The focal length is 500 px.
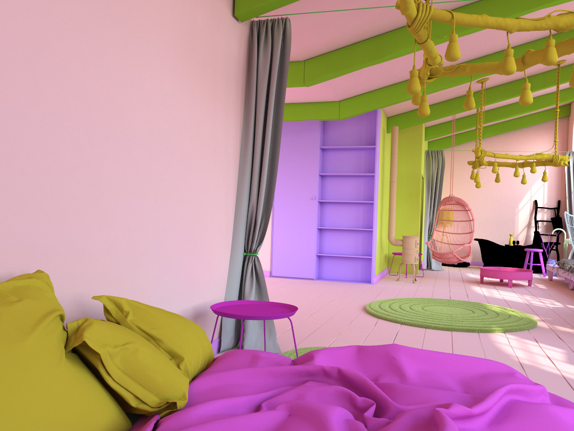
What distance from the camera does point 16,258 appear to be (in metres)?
2.04

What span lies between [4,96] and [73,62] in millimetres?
446

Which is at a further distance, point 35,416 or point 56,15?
point 56,15

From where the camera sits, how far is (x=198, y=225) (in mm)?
3528

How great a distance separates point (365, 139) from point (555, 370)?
5627mm

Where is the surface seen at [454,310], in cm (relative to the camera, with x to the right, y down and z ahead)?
(196, 104, 581)

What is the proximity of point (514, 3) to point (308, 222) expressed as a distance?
470 cm

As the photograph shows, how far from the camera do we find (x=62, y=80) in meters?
2.25

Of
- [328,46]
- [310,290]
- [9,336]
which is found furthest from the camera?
[310,290]

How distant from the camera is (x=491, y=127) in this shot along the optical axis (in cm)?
1276

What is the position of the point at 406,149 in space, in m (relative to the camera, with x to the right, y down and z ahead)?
(2.49, -1.50, 10.40)

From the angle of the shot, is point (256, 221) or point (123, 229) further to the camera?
point (256, 221)

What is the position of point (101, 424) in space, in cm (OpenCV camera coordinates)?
(-61, 66, 163)

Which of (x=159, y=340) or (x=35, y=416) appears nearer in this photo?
(x=35, y=416)

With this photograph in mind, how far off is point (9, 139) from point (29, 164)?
0.14 meters

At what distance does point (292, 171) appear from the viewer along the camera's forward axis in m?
8.84

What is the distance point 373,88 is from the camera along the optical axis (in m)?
7.53

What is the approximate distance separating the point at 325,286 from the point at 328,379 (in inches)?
235

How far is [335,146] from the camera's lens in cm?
863

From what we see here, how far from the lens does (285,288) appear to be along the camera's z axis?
7619mm

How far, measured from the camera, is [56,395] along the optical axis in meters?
1.47

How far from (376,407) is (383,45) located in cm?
465

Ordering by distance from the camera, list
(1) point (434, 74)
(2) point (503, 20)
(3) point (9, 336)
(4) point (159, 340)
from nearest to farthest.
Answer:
(3) point (9, 336)
(4) point (159, 340)
(2) point (503, 20)
(1) point (434, 74)
